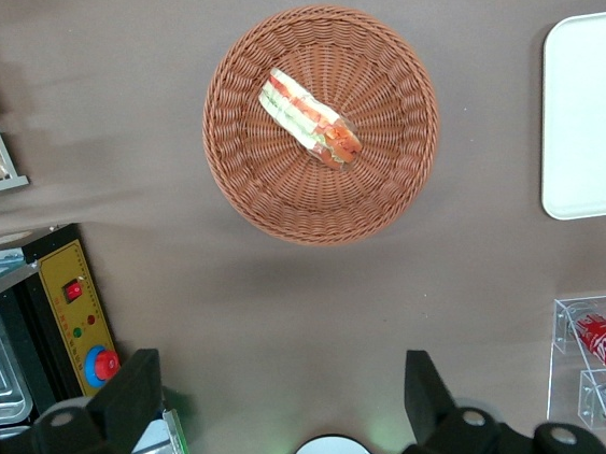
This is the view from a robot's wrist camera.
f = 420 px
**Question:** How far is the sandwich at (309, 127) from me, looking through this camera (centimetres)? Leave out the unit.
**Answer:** 44.7

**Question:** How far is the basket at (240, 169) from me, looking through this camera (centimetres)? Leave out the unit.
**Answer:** 56.6

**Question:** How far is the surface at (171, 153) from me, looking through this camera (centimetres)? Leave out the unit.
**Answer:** 59.2

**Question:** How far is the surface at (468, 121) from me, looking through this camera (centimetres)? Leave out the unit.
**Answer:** 55.6

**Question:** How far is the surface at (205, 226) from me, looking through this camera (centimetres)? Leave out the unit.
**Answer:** 62.0

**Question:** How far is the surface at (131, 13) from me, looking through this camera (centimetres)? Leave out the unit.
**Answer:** 54.4

